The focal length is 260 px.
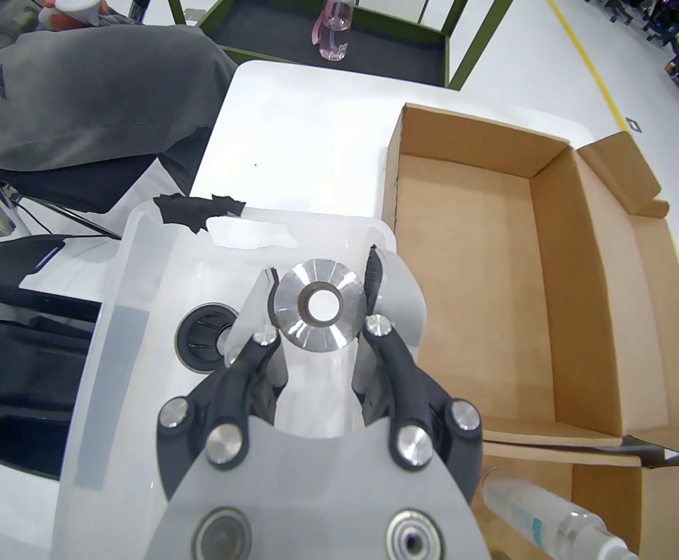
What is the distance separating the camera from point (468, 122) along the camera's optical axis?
28.4cm

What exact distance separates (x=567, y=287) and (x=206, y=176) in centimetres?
44.0

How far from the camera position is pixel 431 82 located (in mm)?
666

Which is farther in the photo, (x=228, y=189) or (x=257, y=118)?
(x=257, y=118)

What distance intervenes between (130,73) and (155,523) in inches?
21.29

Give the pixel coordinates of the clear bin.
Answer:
(122, 297)

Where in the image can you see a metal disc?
[289, 309]

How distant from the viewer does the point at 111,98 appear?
351 millimetres

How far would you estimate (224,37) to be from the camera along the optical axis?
652mm

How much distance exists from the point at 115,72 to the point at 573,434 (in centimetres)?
67.8

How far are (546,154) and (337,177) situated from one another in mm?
267

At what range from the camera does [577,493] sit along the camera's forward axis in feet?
0.723

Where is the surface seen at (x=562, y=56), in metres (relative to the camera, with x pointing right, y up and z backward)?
(1.658, 1.542, -1.620)

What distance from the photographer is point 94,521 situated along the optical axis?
0.188 meters

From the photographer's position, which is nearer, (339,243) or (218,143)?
(339,243)

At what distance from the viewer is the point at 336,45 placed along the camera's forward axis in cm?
64.0

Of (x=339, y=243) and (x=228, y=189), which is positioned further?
(x=228, y=189)

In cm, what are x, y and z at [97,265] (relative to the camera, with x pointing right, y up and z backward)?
(-47.0, 0.9, -48.6)

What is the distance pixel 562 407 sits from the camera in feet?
0.796
